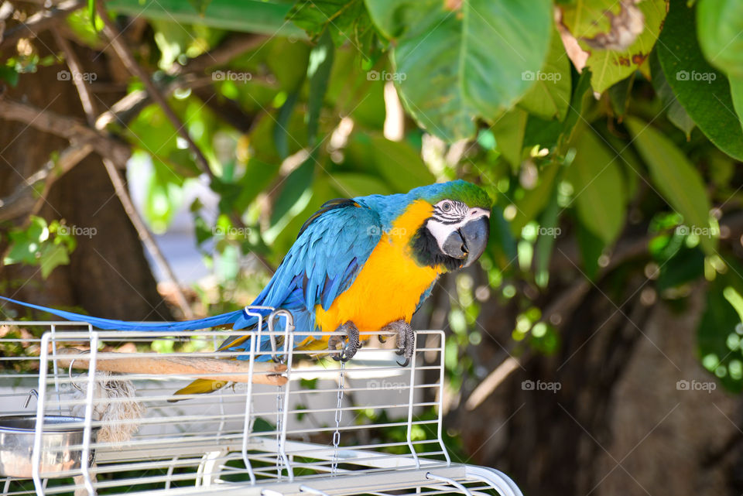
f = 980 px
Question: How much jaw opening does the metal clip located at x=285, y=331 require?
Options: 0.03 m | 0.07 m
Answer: 0.03 m

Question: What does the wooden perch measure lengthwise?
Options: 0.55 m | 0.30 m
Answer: 0.30 m

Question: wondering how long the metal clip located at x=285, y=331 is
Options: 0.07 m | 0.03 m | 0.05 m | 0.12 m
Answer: 0.07 m

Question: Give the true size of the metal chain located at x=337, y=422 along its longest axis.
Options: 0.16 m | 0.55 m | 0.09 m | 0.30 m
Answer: 0.16 m

